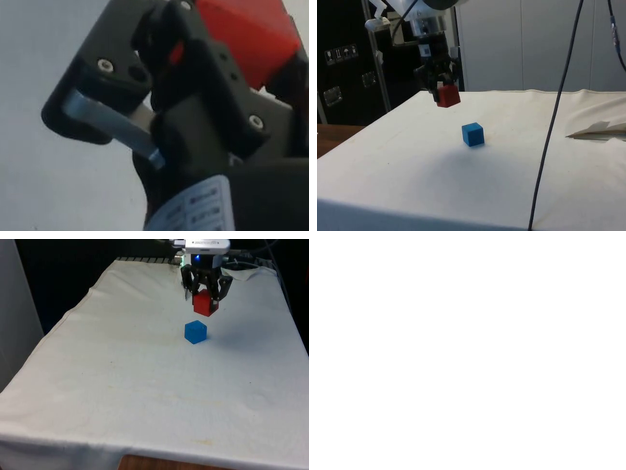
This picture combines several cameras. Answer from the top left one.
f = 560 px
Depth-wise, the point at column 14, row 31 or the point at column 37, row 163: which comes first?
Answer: The closer one is the point at column 14, row 31.
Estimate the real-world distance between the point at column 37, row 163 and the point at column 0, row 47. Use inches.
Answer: approx 7 inches
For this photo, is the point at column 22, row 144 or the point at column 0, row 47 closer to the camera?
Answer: The point at column 0, row 47, it seems.
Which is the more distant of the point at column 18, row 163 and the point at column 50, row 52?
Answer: The point at column 18, row 163 is deeper.
